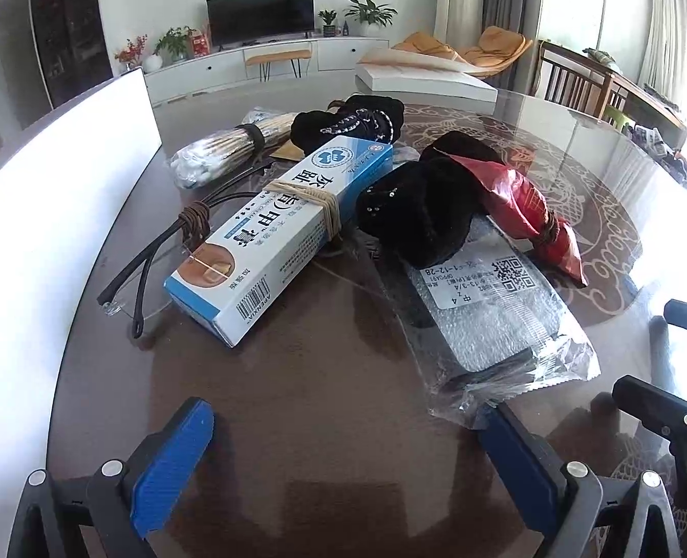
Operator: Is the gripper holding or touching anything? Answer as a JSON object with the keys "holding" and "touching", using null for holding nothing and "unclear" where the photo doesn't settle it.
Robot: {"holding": null, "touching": "unclear"}
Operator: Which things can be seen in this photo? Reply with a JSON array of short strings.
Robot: ["blue-and-white carton", "rubber band", "bundle of cotton swabs", "black fabric items", "red shiny wrapper", "clear plastic bag with a label", "dark cord", "brown table", "television", "potted plants", "tan chair", "wooden chair", "gripper fingers"]
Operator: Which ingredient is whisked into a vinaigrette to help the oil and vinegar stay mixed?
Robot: Mustard
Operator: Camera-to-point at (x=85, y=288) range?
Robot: 15.7 centimetres.
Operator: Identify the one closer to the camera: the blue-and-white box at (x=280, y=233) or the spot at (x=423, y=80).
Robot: The blue-and-white box.
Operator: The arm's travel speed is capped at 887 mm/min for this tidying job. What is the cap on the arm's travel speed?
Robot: 887 mm/min
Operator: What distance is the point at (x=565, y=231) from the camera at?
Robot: 14.8 centimetres.
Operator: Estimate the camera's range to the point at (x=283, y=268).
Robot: 13.8 centimetres.
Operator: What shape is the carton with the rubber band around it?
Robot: It is a long rectangular box.
